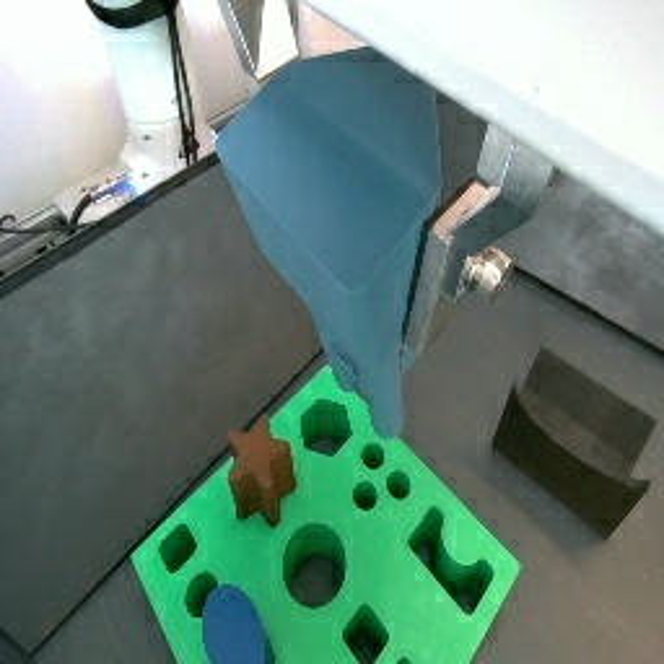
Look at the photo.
i need the depth for the point at (138, 499)
A. 0.140 meters
B. 0.672 meters
C. 0.236 meters
D. 0.398 meters
D
How much farther off is the point at (302, 304) than the point at (40, 639)?
A. 0.255 meters
B. 0.097 meters
C. 0.157 meters
D. 0.060 meters
C
Let me know the depth of the point at (219, 514).
A. 0.360 meters
B. 0.196 meters
C. 0.107 meters
A
How far does the camera sit from the point at (600, 405)?
A. 0.043 meters
B. 0.434 meters
C. 0.093 meters
D. 0.201 meters
B
depth of the point at (201, 442)
A. 0.283 meters
B. 0.661 meters
C. 0.433 meters
D. 0.185 meters
C
